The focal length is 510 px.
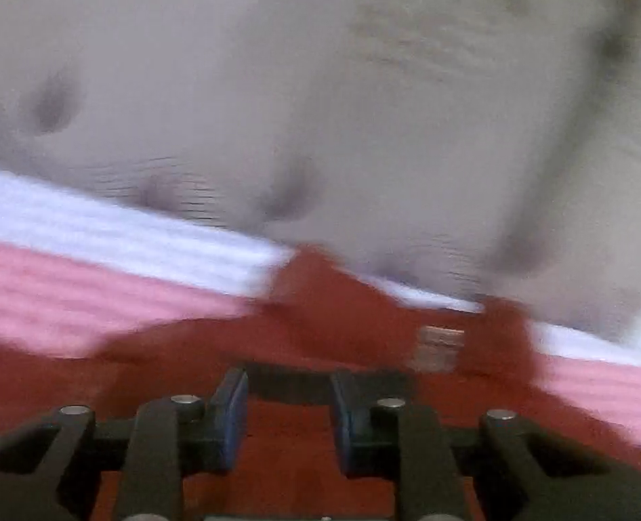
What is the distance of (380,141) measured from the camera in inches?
18.01

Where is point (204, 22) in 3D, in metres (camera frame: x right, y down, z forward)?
(-0.103, -0.215, 0.413)

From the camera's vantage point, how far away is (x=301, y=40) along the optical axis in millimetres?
420

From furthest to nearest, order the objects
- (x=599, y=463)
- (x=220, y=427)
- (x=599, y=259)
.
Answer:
(x=599, y=259) → (x=220, y=427) → (x=599, y=463)

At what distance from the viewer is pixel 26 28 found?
0.393 meters

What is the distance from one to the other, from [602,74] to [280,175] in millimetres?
335

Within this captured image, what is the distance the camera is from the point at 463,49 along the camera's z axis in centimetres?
41.1

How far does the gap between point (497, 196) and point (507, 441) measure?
17.00 inches

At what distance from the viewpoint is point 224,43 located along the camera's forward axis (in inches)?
16.64

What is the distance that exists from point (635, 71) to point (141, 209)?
51.1cm

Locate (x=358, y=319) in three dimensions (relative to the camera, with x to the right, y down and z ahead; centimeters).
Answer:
(2.4, 3.8, 32.4)

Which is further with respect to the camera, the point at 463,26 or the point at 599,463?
the point at 463,26

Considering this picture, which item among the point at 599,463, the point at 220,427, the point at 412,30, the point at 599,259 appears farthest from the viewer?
the point at 599,259

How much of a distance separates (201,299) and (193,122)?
0.172 meters

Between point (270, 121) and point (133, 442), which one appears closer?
point (133, 442)

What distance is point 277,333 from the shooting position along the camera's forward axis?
1.027 feet

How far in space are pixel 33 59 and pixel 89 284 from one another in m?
0.241

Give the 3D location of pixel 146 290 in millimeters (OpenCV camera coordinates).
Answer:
(-140, 25, 391)

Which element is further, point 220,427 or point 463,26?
point 463,26

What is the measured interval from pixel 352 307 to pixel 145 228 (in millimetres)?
241

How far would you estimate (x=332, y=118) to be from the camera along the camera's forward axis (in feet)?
1.478

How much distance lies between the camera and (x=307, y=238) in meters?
0.503

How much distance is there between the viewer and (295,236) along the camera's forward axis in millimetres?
503
